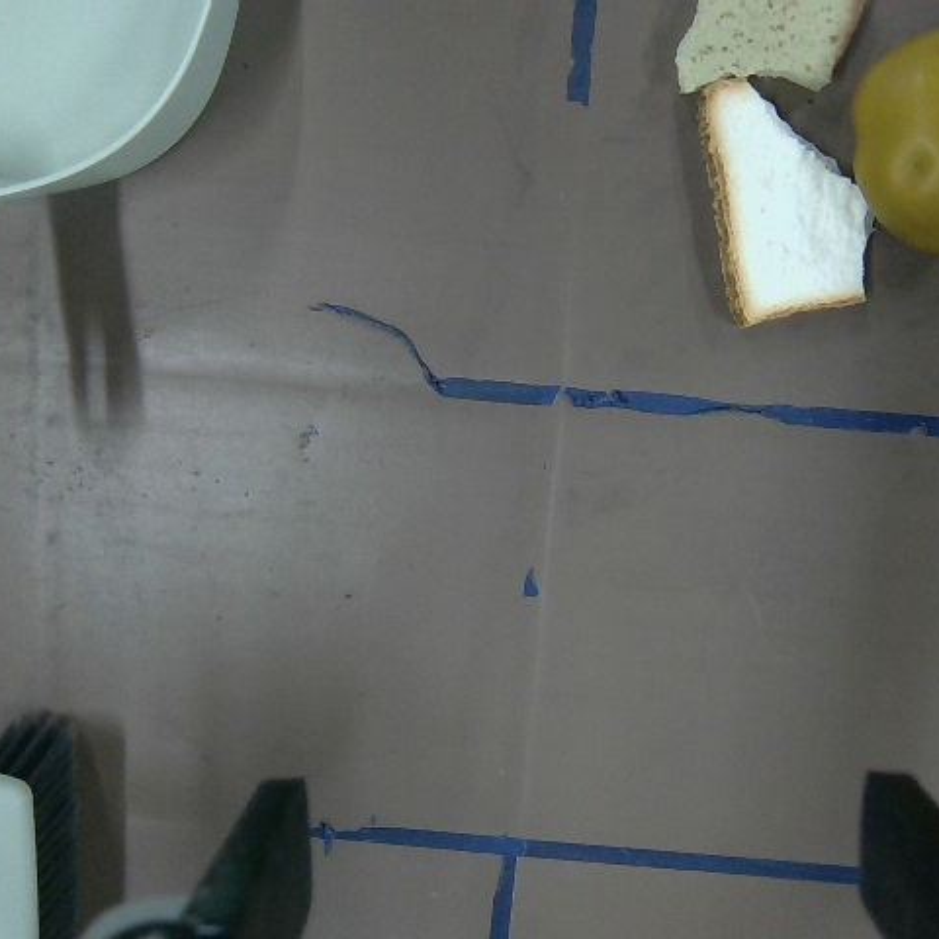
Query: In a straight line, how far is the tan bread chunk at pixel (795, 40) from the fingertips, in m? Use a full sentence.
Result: The tan bread chunk at pixel (795, 40) lies roughly 0.363 m from the fingertips.
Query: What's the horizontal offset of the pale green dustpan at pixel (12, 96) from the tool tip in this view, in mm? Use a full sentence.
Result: To line the gripper up with the pale green dustpan at pixel (12, 96), it needs to move 246 mm left.
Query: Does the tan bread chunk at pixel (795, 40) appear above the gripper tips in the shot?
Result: Yes.
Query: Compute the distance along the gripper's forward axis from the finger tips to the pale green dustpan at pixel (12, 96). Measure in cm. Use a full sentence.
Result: The remaining forward travel before the fingers are even with the pale green dustpan at pixel (12, 96) is 28.5 cm.
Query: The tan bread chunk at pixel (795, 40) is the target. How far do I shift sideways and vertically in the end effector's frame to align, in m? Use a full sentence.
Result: To line the gripper up with the tan bread chunk at pixel (795, 40) in its own frame, it should move 0.111 m right and 0.219 m up.
